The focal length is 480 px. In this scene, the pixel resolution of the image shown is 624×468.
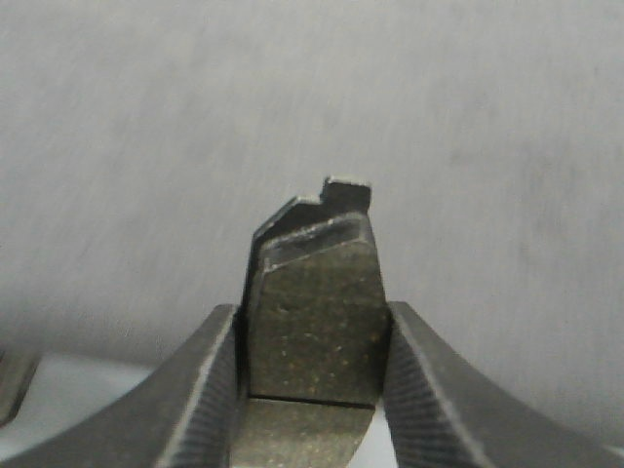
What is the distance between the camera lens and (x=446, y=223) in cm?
37.0

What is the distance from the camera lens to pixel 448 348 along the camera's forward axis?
92 mm

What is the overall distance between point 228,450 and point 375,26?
18.15 inches

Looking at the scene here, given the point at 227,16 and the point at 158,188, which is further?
the point at 227,16

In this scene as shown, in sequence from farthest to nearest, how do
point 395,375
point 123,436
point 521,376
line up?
point 521,376 → point 395,375 → point 123,436

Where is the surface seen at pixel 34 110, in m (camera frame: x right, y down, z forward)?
(-0.239, -0.093, 0.420)

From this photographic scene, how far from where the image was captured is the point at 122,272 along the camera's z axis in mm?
346

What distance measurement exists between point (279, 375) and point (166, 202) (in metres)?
0.289

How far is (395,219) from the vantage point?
369 millimetres

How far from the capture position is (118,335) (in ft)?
1.070

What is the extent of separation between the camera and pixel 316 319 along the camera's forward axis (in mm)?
108

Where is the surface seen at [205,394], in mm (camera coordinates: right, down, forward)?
(-17, 29, 79)

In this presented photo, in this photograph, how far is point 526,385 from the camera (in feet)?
1.032

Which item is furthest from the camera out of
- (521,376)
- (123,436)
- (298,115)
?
(298,115)

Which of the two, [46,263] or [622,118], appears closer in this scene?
[46,263]

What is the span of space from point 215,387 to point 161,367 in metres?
0.010

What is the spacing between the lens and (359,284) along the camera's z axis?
109 millimetres

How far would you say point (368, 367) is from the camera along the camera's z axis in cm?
11.1

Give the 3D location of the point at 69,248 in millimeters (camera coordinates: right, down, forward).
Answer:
(-176, 22, 354)

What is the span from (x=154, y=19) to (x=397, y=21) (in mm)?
243

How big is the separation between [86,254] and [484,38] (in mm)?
420

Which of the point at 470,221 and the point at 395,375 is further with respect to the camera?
the point at 470,221

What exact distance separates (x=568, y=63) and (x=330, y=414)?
488 millimetres
